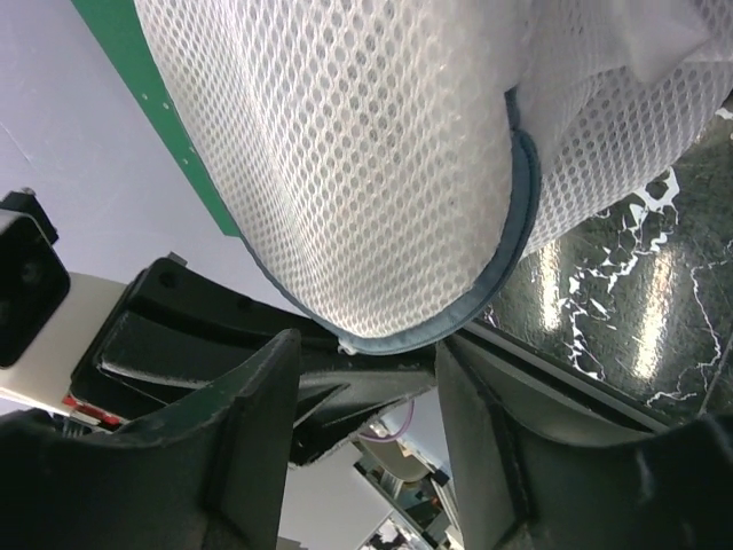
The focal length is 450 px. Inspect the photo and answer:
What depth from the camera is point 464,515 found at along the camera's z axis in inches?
4.09

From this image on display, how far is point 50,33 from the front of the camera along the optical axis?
0.484 m

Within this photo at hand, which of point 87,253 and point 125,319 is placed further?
point 87,253

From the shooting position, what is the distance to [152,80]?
0.476 meters

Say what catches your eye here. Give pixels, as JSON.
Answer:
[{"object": "mesh", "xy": [367, 150]}]

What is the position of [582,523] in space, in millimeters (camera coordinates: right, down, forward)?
(25, 29, 53)

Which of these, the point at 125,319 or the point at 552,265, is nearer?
the point at 125,319

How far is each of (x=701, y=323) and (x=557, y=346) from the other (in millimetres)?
116

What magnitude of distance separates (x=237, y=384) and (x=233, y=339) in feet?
0.276

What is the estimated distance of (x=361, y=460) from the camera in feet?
8.117

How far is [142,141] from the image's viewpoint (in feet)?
1.914

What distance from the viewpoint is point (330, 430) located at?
7.68 inches

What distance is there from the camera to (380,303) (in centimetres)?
13.4

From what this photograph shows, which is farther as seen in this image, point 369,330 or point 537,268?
point 537,268

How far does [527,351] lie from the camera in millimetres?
381

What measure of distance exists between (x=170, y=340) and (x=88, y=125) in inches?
19.96

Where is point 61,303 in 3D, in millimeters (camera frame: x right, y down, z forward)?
(-119, 9, 170)

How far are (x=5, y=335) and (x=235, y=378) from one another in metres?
0.105
